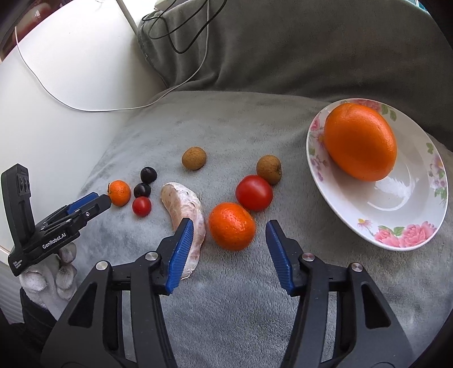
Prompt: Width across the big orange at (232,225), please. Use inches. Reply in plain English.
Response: The breadth of the big orange at (232,225) is about 1.5 inches.

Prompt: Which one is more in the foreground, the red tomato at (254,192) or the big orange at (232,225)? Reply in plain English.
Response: The nearer to the camera, of the red tomato at (254,192) and the big orange at (232,225), is the big orange.

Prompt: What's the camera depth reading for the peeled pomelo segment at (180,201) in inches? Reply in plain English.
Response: The camera sees the peeled pomelo segment at (180,201) at a depth of 6.3 inches.

